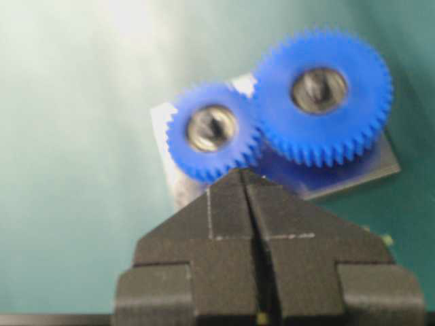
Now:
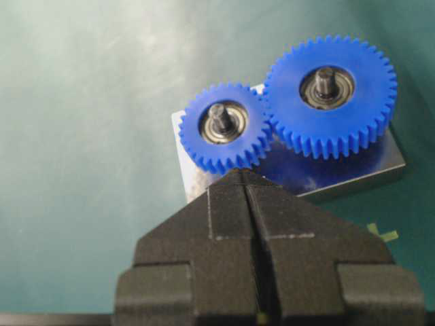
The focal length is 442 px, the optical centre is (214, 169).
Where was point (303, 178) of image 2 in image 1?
[296, 185]
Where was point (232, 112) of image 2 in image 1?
[220, 118]
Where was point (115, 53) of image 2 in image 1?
[94, 45]
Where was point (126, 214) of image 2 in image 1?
[112, 219]
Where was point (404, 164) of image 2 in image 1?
[398, 169]
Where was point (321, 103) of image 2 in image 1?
[314, 108]
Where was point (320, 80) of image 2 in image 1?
[312, 83]
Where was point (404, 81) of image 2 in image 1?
[398, 77]
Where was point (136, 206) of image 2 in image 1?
[121, 210]
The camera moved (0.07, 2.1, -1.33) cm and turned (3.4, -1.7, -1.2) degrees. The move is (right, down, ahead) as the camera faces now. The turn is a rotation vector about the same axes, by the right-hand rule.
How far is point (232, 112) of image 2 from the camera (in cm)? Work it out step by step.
Same point in image 1: (220, 118)
Lens distortion: small
Corrected for the turn = (220, 118) rotated by (-3.4, 1.7, 1.2) degrees = (234, 145)
Shift in y = 145 - 112 = 33 px
Pixels from centre = 145 - 169 = -24 px
Depth = (focal length * move down - pixels from centre * move ahead) / shift = (442 * 2.1 - (-24) * (-1.33)) / 33 = (928.2 - 31.92) / 33 = 896.28 / 33 = 27.2 cm
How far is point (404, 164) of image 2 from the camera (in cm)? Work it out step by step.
Same point in image 1: (398, 169)
Lens distortion: small
Corrected for the turn = (398, 169) rotated by (-3.4, 1.7, 1.2) degrees = (414, 199)
Shift in y = 199 - 164 = 35 px
Pixels from centre = 199 - 169 = 30 px
Depth = (focal length * move down - pixels from centre * move ahead) / shift = (442 * 2.1 - 30 * (-1.33)) / 35 = (928.2 - (-39.9)) / 35 = 968.1 / 35 = 27.7 cm
